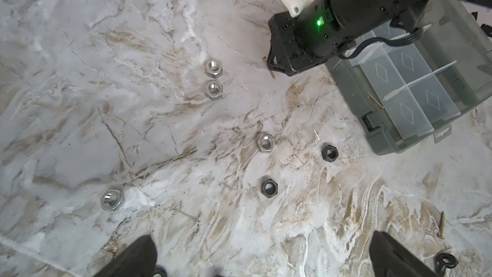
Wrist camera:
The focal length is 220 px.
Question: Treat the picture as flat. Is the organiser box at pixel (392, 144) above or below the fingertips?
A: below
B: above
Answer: B: above

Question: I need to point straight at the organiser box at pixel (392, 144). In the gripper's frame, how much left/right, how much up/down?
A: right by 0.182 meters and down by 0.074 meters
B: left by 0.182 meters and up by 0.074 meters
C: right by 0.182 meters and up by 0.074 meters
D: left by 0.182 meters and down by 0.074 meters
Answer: A: right by 0.182 meters and down by 0.074 meters

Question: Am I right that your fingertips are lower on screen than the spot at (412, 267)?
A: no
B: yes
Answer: A: no

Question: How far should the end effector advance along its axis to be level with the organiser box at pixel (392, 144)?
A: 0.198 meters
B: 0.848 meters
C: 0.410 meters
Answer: A: 0.198 meters

